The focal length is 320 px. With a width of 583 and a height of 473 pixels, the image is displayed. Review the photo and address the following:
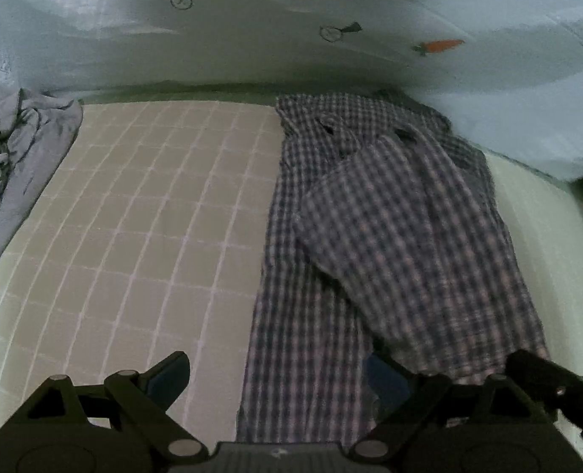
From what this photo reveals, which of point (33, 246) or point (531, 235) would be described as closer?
point (33, 246)

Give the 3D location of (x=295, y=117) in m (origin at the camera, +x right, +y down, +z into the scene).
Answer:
(0.006, -0.147, 0.368)

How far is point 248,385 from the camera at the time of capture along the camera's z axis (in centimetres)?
20.1

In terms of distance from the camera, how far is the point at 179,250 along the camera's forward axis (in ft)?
0.906

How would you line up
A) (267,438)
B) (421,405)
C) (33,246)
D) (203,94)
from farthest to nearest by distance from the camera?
(203,94) > (33,246) > (267,438) > (421,405)

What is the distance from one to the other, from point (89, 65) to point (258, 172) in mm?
348

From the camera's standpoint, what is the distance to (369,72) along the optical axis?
391 mm

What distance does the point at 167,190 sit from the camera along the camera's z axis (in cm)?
31.9

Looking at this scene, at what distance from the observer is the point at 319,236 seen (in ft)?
0.829

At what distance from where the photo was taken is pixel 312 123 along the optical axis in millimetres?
359

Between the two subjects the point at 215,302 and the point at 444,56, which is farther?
the point at 444,56

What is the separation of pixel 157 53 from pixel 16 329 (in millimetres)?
391

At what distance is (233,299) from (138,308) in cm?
8.3

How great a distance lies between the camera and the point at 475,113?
42.6 centimetres

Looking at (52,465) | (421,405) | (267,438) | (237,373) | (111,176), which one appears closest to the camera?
(52,465)

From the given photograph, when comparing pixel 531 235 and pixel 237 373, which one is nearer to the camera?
pixel 237 373

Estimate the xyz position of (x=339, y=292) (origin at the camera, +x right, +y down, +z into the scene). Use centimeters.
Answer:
(3.8, 4.4, 24.5)

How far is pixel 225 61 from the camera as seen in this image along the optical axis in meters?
0.385

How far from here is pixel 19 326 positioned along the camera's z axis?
0.207 metres

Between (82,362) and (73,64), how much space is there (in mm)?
455

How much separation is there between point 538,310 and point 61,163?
2.088 ft

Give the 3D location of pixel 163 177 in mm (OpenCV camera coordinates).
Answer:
(-142, -69, 330)

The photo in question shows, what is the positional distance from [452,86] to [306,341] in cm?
42.3
